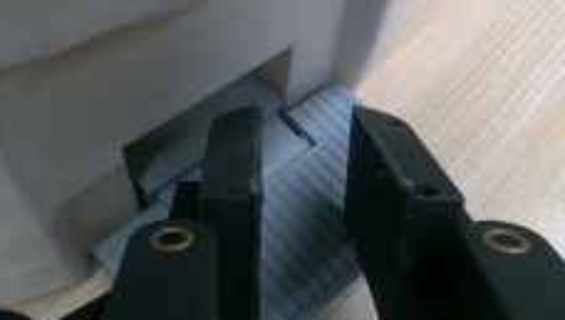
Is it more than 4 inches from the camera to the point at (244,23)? Nope
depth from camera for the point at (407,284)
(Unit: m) 0.075 metres
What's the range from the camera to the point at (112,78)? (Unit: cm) 6.3 centimetres
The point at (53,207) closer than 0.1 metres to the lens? Yep
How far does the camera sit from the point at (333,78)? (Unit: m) 0.119 metres
